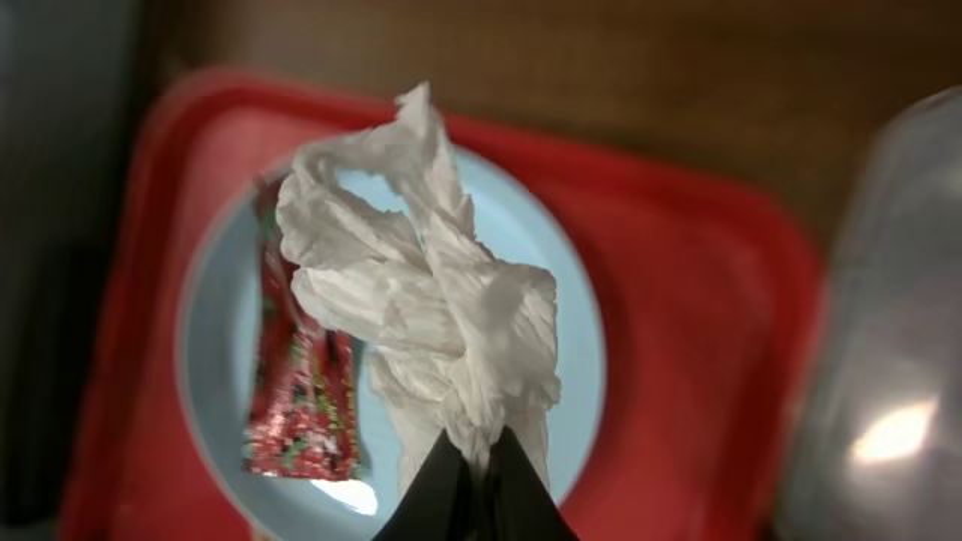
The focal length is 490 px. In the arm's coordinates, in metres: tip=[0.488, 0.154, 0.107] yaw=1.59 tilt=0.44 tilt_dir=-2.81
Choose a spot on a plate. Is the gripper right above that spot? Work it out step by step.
Plate: at (302, 510)
Going straight down, the gripper lands at: (516, 350)
Offset right in the image ≈ -0.097 m
Offset up in the image ≈ -0.076 m
Image right, in the arm's axes = (cos(yaw), sin(yaw)) = (cos(1.59), sin(1.59)) = (-0.019, 1.000)
Image up, in the arm's axes = (-sin(yaw), cos(yaw)) = (-1.000, -0.019)
Move = offset right · image right + offset up · image up = -0.097 · (-0.019, 1.000) + (-0.076) · (-1.000, -0.019) = (0.078, -0.096) m
New position = tip + move = (0.488, 0.154) + (0.078, -0.096) = (0.566, 0.058) m
Distance to move = √(0.078² + (-0.096)²) = 0.124 m
Lined up (within 0.02 m)? 0.124 ≥ 0.02, so no
